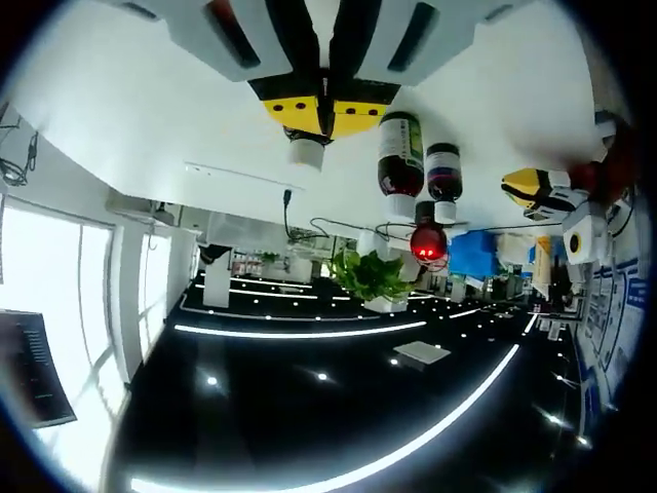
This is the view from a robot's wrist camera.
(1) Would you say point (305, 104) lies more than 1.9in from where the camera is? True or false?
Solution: true
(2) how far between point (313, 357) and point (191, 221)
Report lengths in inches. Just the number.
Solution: 119.4
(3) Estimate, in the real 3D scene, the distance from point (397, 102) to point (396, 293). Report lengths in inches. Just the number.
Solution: 33.5
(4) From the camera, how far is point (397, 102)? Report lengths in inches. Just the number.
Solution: 7.0
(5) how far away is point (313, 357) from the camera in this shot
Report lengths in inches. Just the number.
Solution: 139.4
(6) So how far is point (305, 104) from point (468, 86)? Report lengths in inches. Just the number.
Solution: 6.8
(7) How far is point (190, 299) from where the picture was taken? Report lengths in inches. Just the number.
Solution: 187.1
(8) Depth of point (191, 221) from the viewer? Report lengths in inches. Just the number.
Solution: 96.3
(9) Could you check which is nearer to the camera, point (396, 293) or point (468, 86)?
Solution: point (468, 86)
